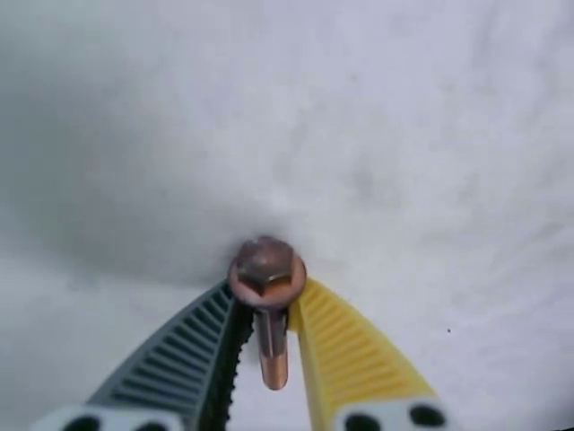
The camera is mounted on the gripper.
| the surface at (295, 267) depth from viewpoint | 4.2 inches |
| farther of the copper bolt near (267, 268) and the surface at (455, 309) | the surface at (455, 309) |
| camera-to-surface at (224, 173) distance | 3.6 inches |
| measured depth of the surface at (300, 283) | 4.3 inches |
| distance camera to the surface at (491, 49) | 3.2 inches |
